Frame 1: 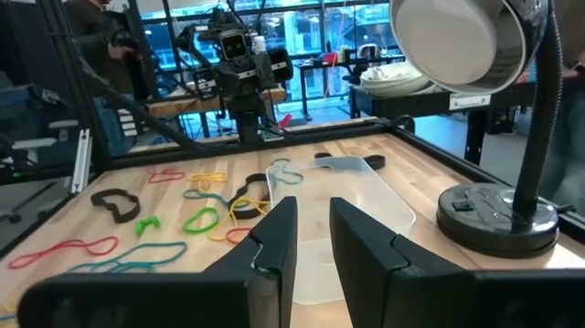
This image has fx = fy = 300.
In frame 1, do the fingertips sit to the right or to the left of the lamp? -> left
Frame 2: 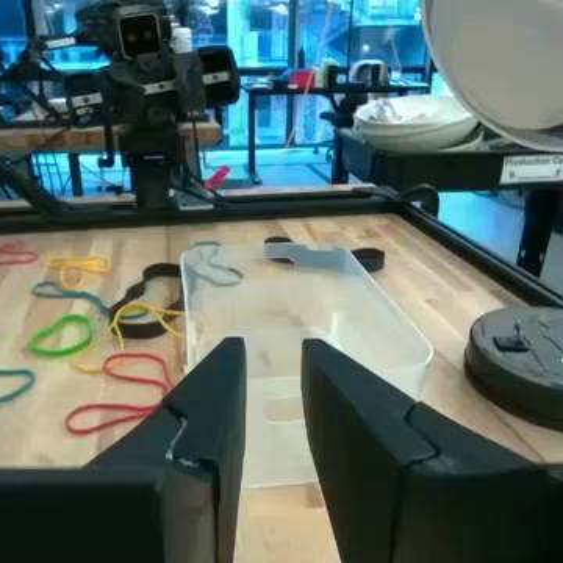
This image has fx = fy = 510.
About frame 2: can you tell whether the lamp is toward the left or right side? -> right
